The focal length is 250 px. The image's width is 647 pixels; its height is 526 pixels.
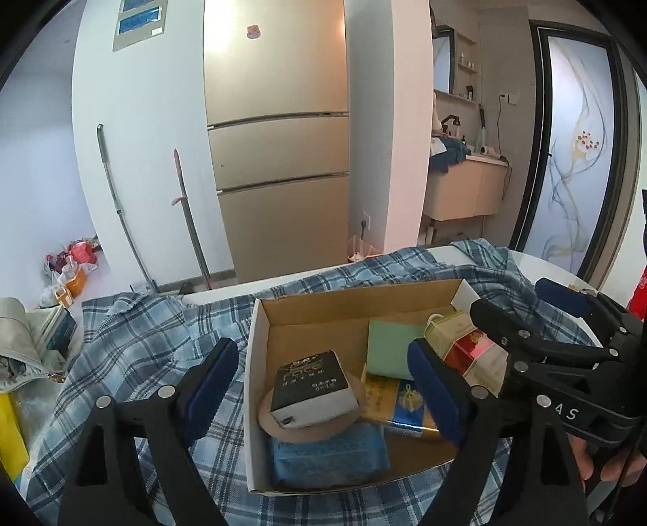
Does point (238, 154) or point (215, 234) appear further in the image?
point (215, 234)

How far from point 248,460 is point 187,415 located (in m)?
0.085

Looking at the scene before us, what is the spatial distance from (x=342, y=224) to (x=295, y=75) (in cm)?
64.2

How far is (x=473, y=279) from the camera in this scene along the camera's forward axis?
293 mm

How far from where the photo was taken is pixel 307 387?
0.440 feet

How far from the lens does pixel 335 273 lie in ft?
1.133

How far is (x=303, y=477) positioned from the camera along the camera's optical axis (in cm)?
12.0

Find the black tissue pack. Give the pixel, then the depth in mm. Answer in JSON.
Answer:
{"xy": [313, 388], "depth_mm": 131}

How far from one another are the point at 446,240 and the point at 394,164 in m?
1.208

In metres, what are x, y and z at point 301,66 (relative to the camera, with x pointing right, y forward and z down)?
(-0.076, 0.641, -0.717)

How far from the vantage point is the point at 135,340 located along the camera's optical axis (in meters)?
0.211

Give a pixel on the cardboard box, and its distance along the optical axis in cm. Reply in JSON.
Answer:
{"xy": [316, 311], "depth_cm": 25.6}

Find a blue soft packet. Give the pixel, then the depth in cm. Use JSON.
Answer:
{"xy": [327, 457], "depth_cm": 13.1}

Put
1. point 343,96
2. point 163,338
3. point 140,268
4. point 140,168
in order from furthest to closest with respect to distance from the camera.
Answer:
point 140,268 → point 140,168 → point 343,96 → point 163,338

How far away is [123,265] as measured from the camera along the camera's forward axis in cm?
123.2

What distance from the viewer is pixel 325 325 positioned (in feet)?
0.855

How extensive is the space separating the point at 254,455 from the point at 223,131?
87.8 centimetres

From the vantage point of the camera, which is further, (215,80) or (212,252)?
(212,252)

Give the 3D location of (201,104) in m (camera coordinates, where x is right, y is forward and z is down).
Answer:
(-0.632, 0.952, -0.871)

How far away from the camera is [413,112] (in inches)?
36.25
